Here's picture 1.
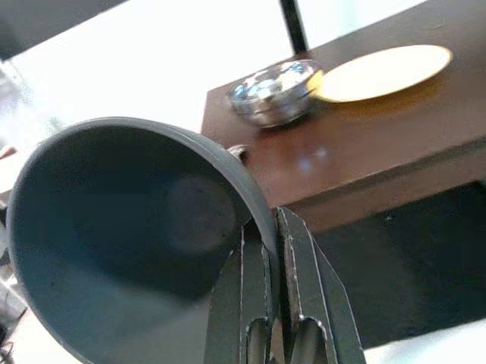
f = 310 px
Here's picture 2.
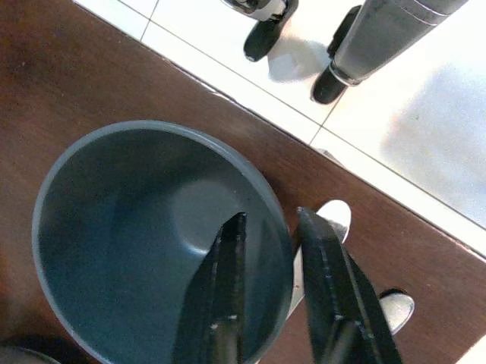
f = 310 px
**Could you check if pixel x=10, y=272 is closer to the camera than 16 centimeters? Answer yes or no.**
no

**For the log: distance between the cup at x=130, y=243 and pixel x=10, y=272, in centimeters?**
15.6

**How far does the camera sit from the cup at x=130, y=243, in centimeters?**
15.2

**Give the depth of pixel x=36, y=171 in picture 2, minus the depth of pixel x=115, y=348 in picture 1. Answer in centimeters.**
11.8

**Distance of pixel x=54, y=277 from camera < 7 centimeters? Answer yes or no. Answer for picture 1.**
no

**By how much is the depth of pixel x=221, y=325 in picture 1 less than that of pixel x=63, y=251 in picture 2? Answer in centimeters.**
6.3

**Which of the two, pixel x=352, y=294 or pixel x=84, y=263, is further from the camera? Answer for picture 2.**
pixel x=84, y=263

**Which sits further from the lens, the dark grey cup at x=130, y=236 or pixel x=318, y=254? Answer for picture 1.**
dark grey cup at x=130, y=236

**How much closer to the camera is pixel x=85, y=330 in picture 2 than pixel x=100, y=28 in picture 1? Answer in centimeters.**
73.1

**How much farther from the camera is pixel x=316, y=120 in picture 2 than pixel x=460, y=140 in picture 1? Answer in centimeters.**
42.3

